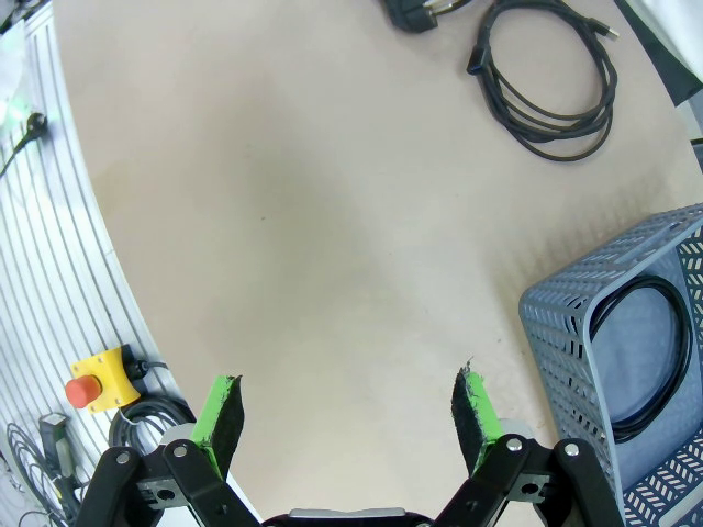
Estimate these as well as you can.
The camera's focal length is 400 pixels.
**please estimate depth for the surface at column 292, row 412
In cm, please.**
Depth: 33.1 centimetres.

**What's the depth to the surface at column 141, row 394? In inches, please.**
It's about 18.5 inches away.

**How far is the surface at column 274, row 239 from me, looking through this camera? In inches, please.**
Depth: 12.7 inches.

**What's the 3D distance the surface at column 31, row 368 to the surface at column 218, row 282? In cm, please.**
About 45.4 centimetres apart.

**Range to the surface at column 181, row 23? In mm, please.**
Its depth is about 313 millimetres.

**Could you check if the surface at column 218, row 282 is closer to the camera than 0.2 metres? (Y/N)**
N.

